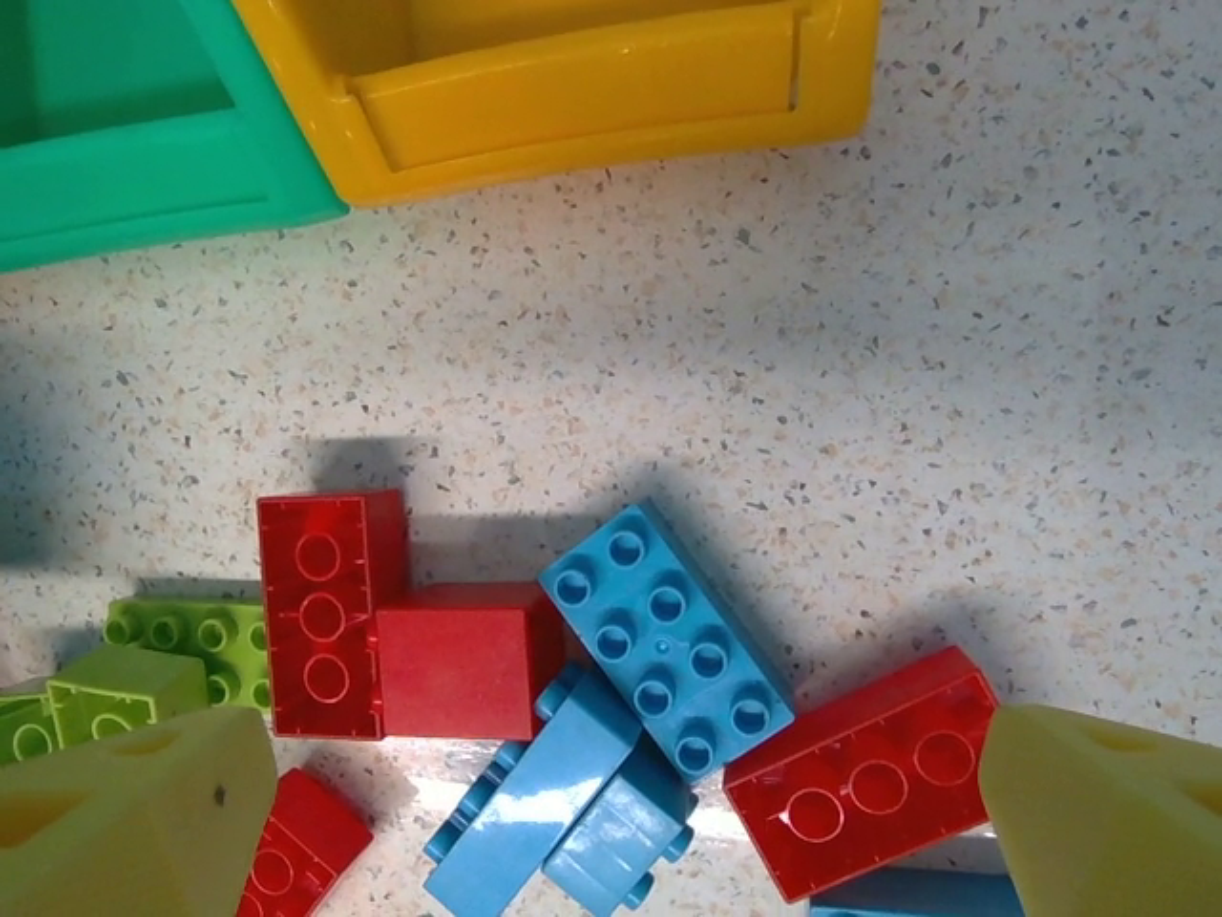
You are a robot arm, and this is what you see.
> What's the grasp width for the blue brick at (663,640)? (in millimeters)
32 mm
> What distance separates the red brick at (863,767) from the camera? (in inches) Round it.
7 in
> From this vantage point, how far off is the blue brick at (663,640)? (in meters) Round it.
0.18 m
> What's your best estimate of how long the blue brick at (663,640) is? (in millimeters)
63 mm
